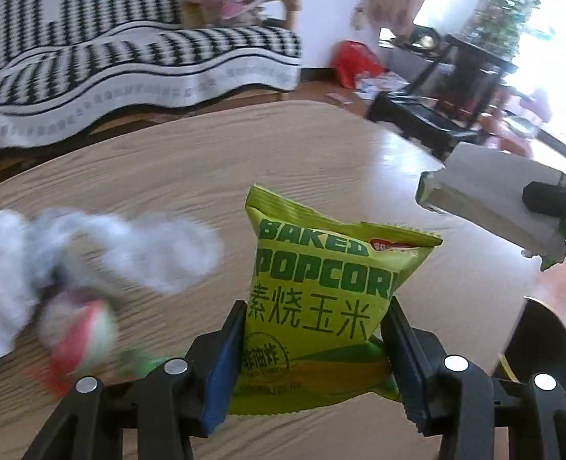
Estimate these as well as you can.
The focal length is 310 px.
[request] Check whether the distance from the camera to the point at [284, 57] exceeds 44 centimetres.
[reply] yes
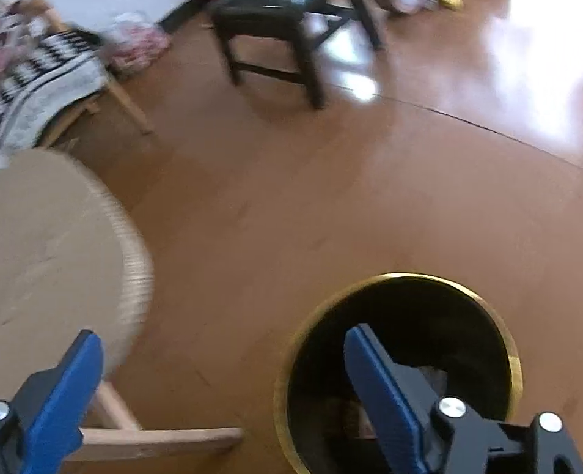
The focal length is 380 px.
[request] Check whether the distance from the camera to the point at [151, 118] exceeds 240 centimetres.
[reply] no
